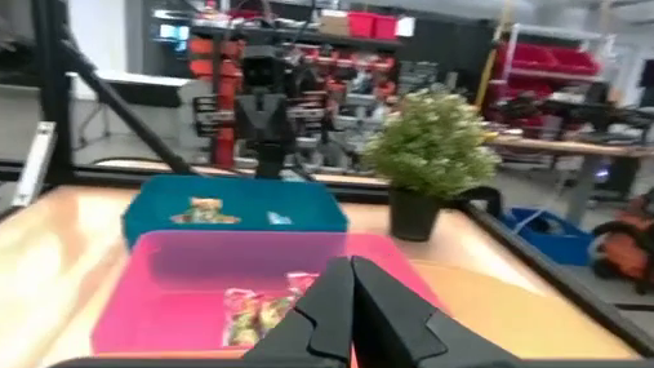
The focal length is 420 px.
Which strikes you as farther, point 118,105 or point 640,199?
point 640,199

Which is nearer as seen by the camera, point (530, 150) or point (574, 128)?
point (530, 150)

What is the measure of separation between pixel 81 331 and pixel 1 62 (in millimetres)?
640

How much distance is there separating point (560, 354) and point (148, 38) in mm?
4587

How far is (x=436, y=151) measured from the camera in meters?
0.553

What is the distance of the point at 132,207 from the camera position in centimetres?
46.9

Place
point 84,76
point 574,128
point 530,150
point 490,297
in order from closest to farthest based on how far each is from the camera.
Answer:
point 490,297
point 84,76
point 530,150
point 574,128

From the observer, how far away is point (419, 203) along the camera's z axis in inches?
23.74

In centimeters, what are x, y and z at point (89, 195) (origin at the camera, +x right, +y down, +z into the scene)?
(-38.9, 1.9, 66.3)

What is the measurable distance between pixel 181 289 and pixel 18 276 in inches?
6.77

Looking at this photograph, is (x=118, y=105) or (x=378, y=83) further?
(x=378, y=83)

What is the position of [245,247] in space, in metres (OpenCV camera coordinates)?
(-0.084, 0.066, 0.427)

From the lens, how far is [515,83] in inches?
144.94

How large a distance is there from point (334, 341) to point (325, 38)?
89.49 inches

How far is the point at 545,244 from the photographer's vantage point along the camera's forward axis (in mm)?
2494

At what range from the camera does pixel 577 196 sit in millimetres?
2966

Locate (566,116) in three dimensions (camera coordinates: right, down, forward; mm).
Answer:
(1763, -490, 3160)

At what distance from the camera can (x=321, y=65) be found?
2.237 metres

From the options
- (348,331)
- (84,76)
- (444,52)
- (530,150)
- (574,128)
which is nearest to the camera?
(348,331)

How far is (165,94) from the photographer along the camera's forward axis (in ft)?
11.372

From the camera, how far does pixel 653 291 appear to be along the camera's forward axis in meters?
2.401

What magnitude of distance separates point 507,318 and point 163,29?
448.2 cm

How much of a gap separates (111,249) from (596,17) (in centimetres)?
519.7
